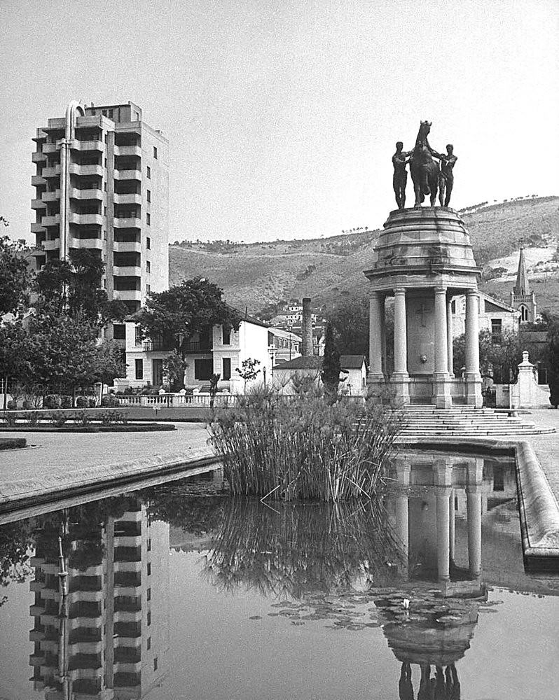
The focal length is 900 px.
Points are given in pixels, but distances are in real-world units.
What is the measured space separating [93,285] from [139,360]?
7387mm

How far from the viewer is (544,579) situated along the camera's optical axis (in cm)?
905

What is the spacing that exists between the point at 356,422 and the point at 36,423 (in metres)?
25.0

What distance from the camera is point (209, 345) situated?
75.4 metres

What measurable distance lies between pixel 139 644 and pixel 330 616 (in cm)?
170

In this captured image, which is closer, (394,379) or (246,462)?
(246,462)

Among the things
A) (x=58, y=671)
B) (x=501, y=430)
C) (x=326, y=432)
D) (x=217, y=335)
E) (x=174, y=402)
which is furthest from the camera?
(x=217, y=335)

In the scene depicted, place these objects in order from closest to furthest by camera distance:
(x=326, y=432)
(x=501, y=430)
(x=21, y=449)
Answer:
(x=326, y=432) → (x=21, y=449) → (x=501, y=430)

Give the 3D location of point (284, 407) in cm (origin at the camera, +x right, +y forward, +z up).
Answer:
(9, 1510, -97)

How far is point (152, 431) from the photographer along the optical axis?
34.1 meters

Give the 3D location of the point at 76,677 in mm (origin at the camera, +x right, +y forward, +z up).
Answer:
(-1408, 6277, -2279)

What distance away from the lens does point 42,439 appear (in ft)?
96.2

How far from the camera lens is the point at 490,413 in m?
34.8

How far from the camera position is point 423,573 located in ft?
30.8

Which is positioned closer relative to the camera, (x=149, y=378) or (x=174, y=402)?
(x=174, y=402)

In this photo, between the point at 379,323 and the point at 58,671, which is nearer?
the point at 58,671

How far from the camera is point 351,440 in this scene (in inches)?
581

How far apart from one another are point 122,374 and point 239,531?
2236 inches

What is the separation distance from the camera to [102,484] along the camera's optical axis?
1600cm

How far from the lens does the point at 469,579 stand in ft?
29.9

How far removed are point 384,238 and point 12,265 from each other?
17.7m

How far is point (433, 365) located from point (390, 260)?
463 centimetres

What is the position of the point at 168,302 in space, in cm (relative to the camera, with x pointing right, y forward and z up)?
(-897, 7306, 388)
